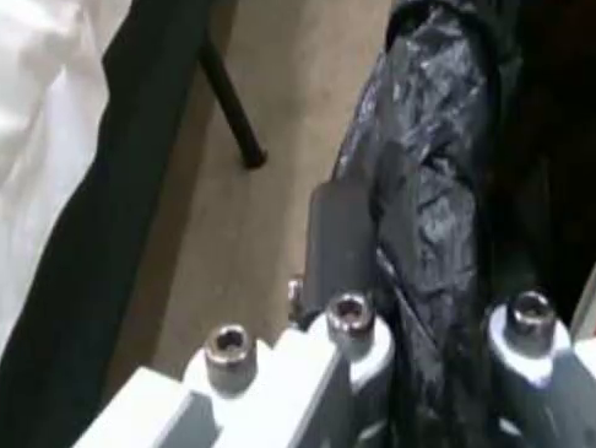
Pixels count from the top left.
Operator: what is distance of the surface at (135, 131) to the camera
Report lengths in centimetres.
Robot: 50.6cm
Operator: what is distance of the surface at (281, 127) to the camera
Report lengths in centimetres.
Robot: 86.2cm
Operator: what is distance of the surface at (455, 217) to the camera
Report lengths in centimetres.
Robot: 10.0cm
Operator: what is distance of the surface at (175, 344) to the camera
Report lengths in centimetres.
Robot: 71.0cm
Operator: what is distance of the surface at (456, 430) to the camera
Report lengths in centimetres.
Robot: 9.3cm
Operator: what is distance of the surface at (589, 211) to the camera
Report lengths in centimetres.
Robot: 19.5cm
